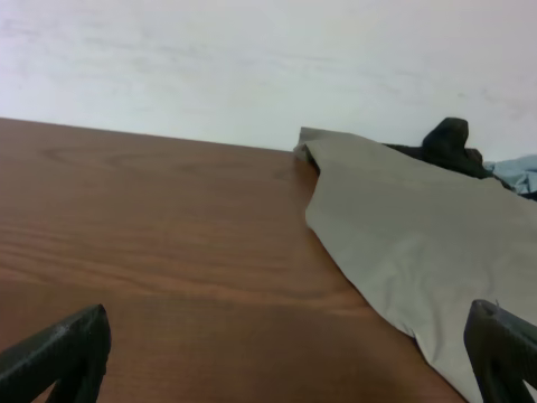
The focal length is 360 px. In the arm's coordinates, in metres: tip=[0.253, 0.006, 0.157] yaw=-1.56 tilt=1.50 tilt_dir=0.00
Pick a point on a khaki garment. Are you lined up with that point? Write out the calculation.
Khaki garment: pixel (437, 241)
Where the gripper would land if lowered straight down: below the picture
Error right in the picture ≈ 0.170 m
Error up in the picture ≈ 0.239 m
Picture right, in the arm's axes = (cos(yaw), sin(yaw)) = (cos(-1.56), sin(-1.56)) = (0.011, -1.000)
Picture up, in the arm's axes = (-sin(yaw), cos(yaw)) = (1.000, 0.011)
Move = error right · picture right + error up · picture up = 0.170 · (0.011, -1.000) + 0.239 · (1.000, 0.011) = (0.241, -0.167) m
Target = tip + move = (0.253, 0.006) + (0.241, -0.167) = (0.494, -0.161) m
Length of the move = √(0.241² + (-0.167)²) = 0.293 m
Lined up (within 0.02 m)? 0.293 ≥ 0.02, so no
